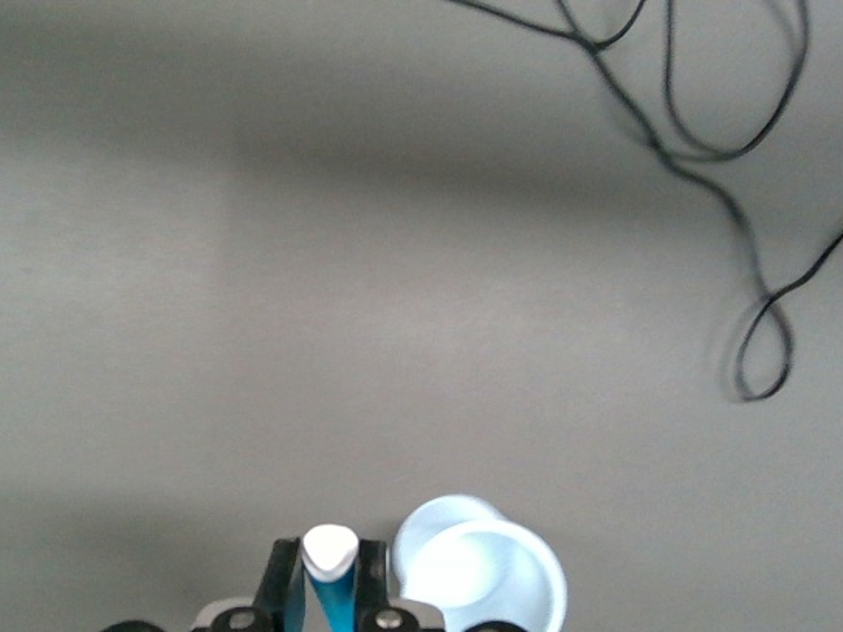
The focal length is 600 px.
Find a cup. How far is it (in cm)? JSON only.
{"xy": [467, 561], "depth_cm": 42.0}
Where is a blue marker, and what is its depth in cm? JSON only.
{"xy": [329, 546], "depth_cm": 15.2}
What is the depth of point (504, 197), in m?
0.430
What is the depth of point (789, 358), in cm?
43.4
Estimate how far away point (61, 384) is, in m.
0.425
